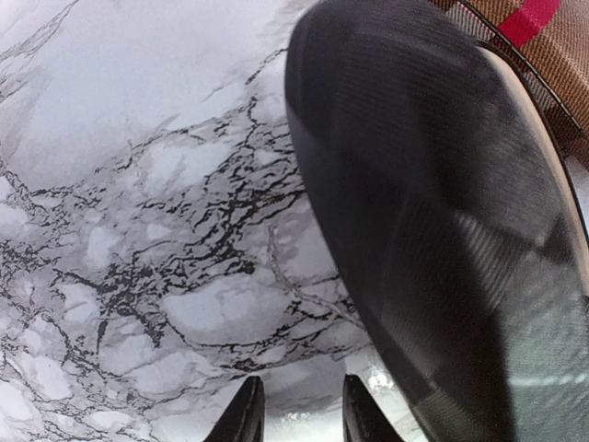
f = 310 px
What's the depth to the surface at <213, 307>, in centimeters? It's roughly 9.3 centimeters from the lens.
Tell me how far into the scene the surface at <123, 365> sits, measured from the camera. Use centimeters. Somewhere near 9.3 centimeters.
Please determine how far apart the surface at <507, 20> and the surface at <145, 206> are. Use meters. 0.127 meters or so.
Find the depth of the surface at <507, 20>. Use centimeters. I'd say 6.4 centimeters.
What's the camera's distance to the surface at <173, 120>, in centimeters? The depth is 8.9 centimeters.
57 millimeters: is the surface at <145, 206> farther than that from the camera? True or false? True
